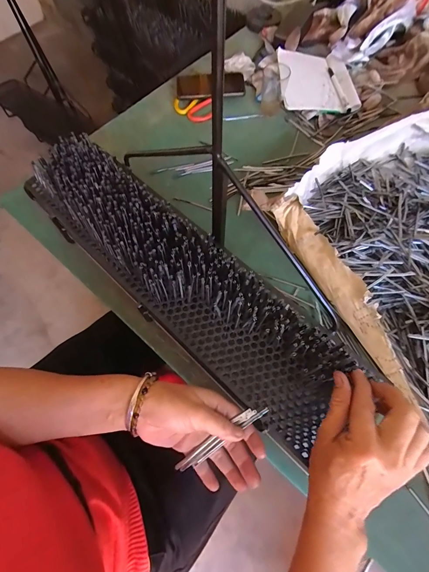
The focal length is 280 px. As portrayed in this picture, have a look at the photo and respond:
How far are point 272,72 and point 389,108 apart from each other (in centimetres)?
28.7

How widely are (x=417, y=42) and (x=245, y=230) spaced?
2.155 ft

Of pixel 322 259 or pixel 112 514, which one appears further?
pixel 322 259

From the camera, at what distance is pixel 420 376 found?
1.318 feet

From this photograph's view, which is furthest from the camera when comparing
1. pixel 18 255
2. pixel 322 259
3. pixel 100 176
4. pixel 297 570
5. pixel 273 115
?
pixel 18 255

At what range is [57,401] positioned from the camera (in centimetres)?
28.2

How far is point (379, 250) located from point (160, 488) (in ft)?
1.639

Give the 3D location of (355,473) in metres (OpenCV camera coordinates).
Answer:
(0.118, 0.157, 0.231)

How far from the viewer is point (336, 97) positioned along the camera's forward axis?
63.7 cm

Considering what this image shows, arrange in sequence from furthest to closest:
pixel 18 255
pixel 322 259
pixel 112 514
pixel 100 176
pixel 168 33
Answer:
pixel 18 255 → pixel 168 33 → pixel 322 259 → pixel 100 176 → pixel 112 514

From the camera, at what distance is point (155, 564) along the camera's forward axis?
349 mm

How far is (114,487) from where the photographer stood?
1.114 ft

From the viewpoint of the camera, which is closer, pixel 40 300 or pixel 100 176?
pixel 100 176

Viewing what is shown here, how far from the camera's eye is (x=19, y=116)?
1.426m

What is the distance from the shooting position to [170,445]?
299 millimetres

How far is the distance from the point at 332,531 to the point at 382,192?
504mm

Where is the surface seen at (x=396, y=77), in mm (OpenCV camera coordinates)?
(451, -518, 684)

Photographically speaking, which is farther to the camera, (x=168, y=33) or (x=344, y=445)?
(x=168, y=33)

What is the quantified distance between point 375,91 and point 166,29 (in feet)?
2.630

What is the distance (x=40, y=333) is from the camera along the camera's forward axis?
3.652ft

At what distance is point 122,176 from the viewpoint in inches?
16.30

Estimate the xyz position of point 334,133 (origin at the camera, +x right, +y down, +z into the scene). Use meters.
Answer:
(0.273, -0.347, 0.627)

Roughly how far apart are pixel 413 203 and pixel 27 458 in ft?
2.174
